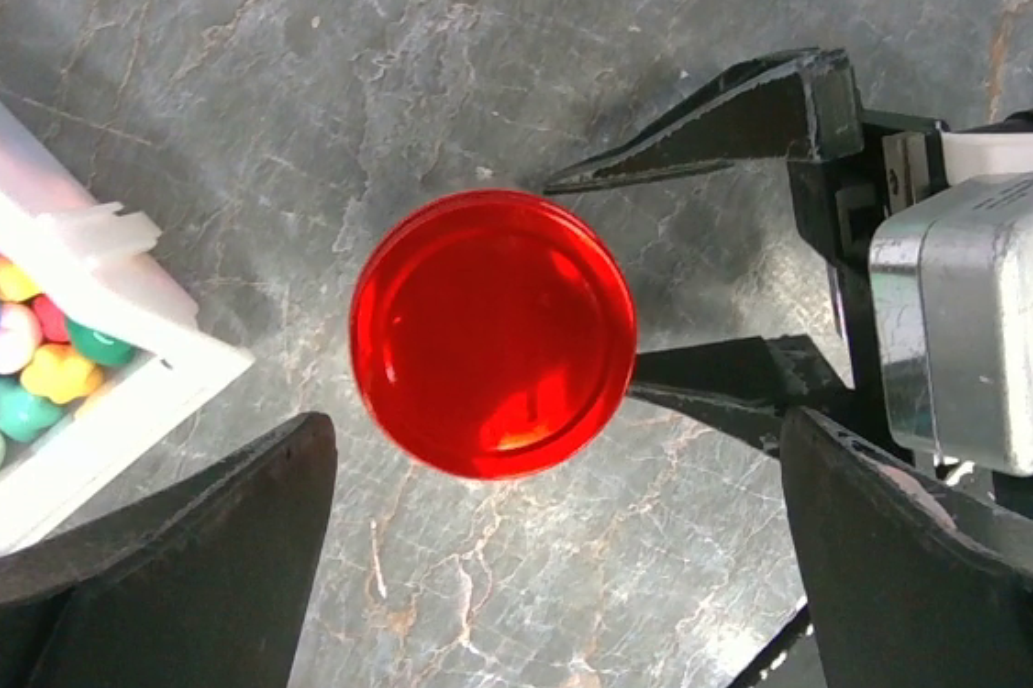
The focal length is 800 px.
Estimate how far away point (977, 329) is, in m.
0.122
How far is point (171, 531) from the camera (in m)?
0.090
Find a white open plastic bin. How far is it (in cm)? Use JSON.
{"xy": [88, 239], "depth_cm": 21.2}
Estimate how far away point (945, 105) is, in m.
0.303
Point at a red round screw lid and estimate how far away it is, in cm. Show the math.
Location: (494, 332)
Endpoints: (493, 189), (493, 479)
Span in pixels = 479 - 189 = 290 px
Actual span: about 6.7 cm
Depth = focal length * actual span / span in pixels = 800 * 6.7 / 290 = 18.5 cm
